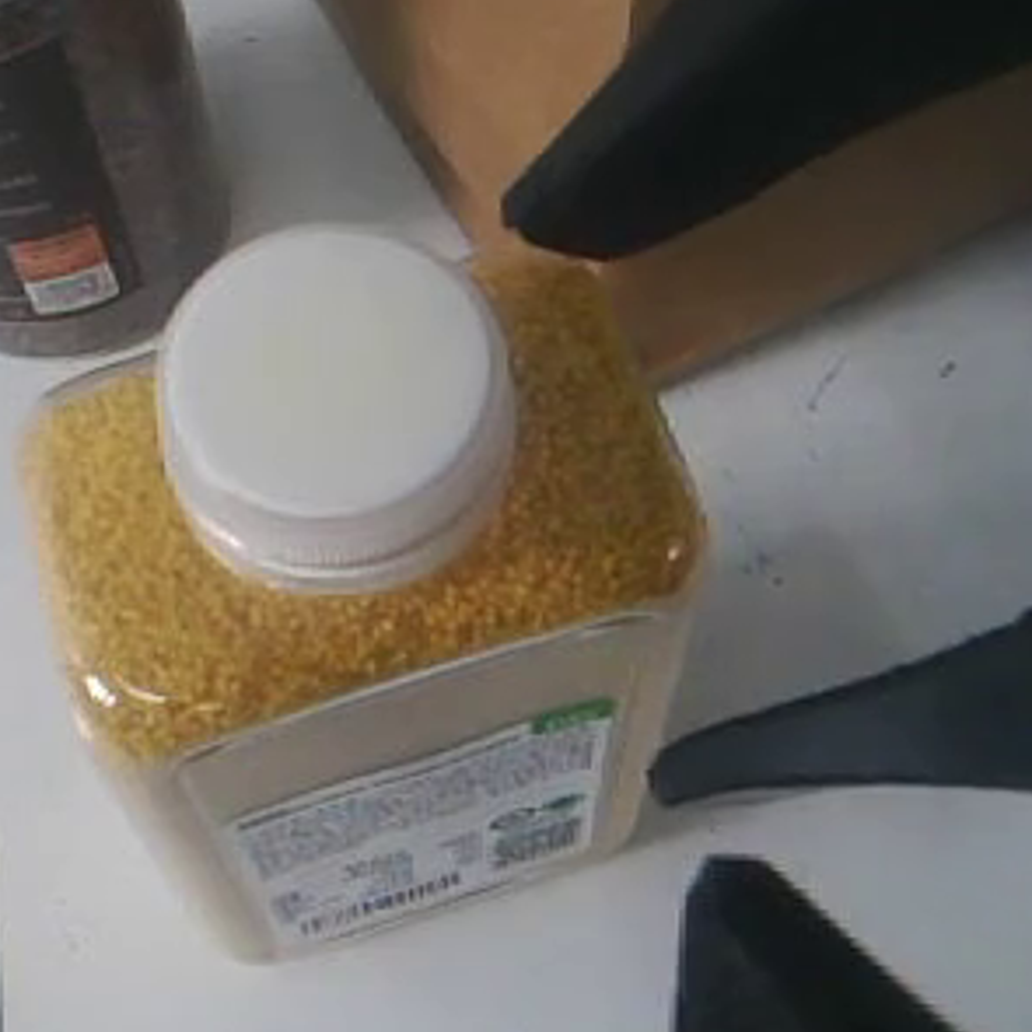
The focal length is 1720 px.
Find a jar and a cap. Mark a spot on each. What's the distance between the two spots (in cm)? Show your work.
Jar: at (369, 533), depth ~ 18.0 cm
Cap: at (337, 372), depth ~ 18.6 cm
Difference across the image ~ 1.8 cm
Depth difference = 18.6 - 18.0 = 0.6 cm
Total distance = sqrt(difference across the image**2 + depth difference**2) = sqrt(1.8**2 + 0.6**2) = 1.9 cm
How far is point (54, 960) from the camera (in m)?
0.32
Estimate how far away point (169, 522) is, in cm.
20.3
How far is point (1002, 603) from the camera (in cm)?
33.4
